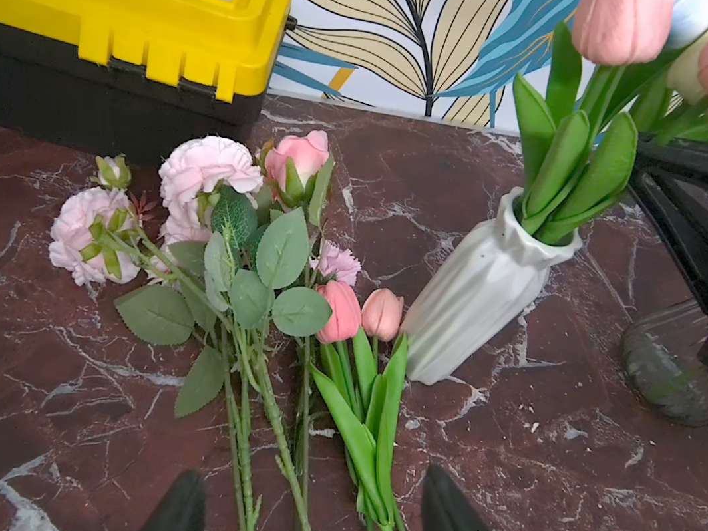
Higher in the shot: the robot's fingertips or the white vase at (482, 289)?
The white vase at (482, 289)
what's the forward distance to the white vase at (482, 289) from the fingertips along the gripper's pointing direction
7.3 inches
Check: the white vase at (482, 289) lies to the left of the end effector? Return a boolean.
False
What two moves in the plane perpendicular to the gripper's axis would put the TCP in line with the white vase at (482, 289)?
Right by 4.5 inches / down by 3.1 inches
